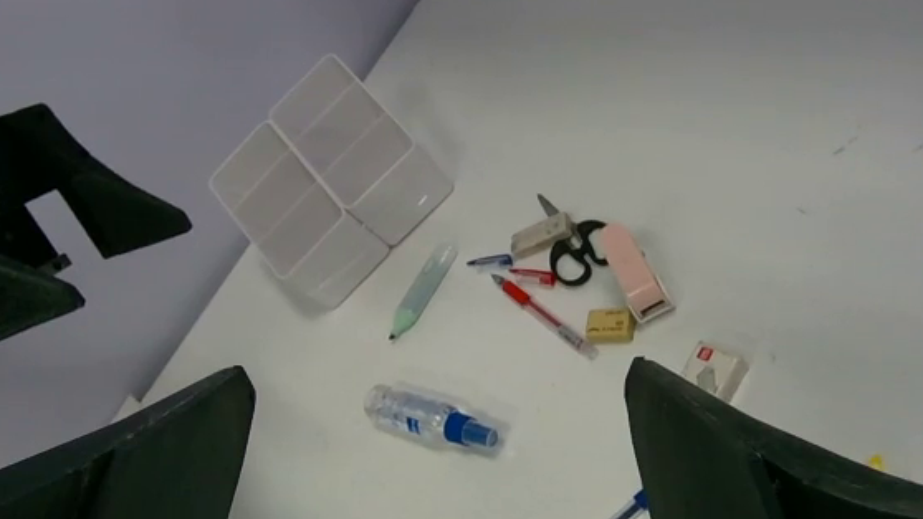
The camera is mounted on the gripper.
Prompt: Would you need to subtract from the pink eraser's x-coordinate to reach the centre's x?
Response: Yes

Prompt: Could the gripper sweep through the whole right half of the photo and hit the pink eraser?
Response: Yes

